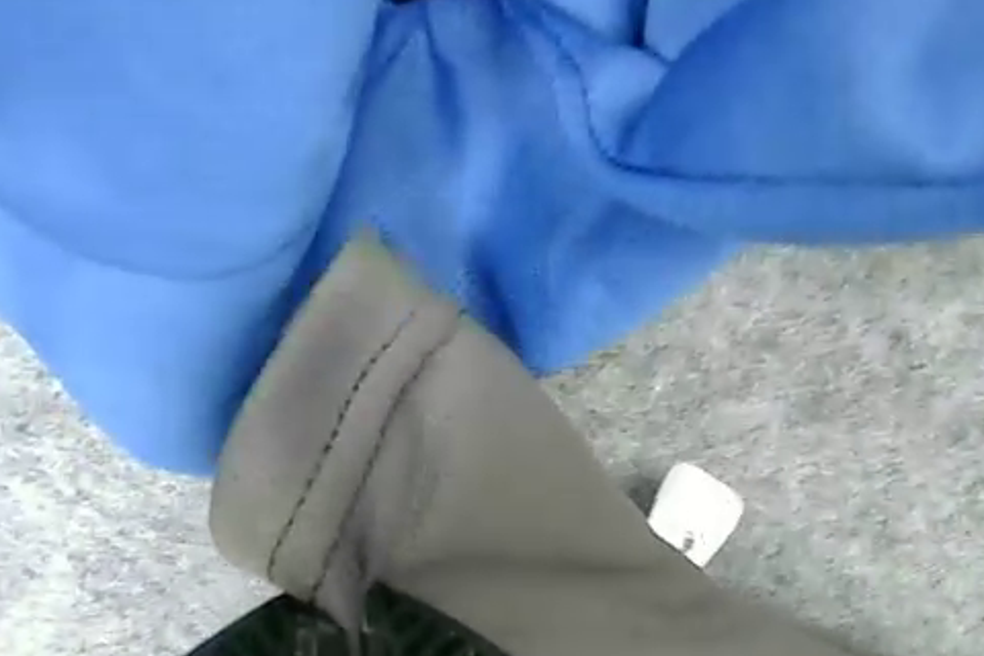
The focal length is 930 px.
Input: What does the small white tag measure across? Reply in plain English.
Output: The width of the small white tag is 16 millimeters.
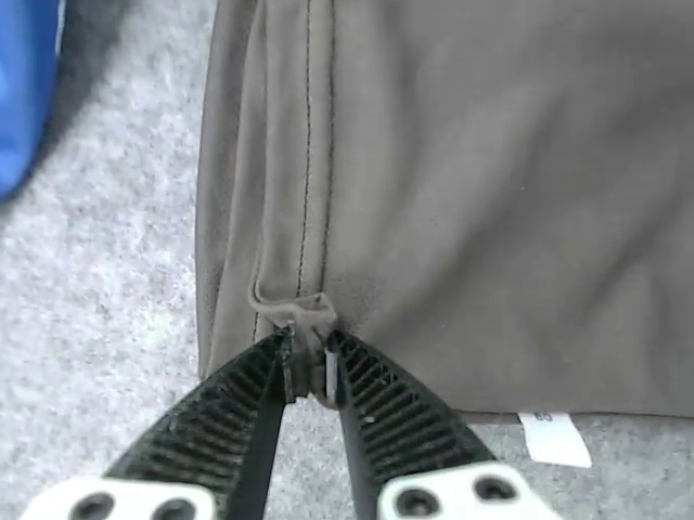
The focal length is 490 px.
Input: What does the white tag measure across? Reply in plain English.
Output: The width of the white tag is 20 millimeters.
